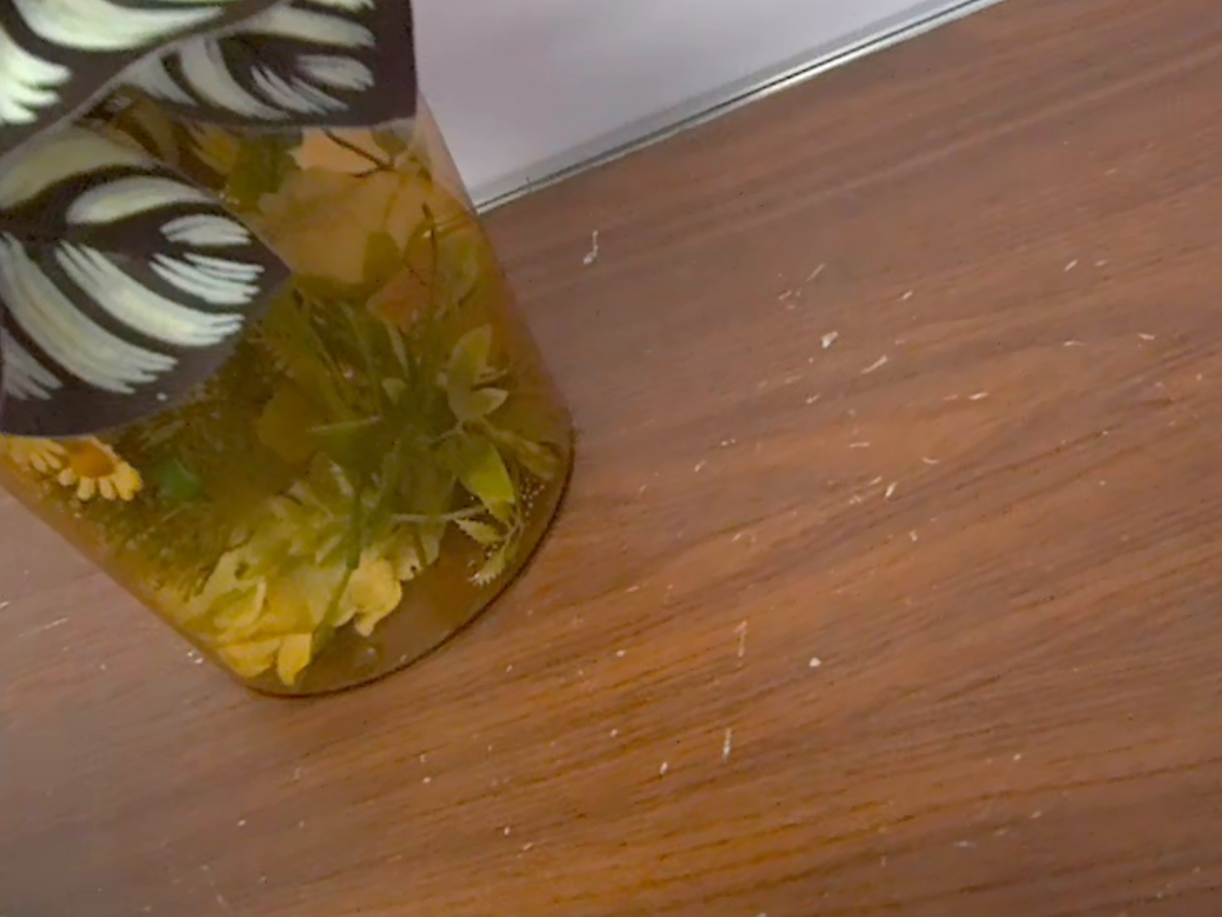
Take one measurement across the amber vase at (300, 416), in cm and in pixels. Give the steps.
True size ≈ 16.1 cm
Edge pixels: (204, 653), (423, 117)
Size in the image = √((423 - 204)² + (653 - 117)²) = 579 px
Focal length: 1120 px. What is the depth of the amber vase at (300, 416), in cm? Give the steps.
Depth = focal length × true size / size in the image = 1120 × 16.1 / 579 = 31.1 cm
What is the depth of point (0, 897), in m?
0.358
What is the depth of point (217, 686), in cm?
38.3
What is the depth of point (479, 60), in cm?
47.8
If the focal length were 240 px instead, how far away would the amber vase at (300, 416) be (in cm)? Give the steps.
Depth = focal length × true size / size in the image = 240 × 16.1 / 579 = 6.7 cm
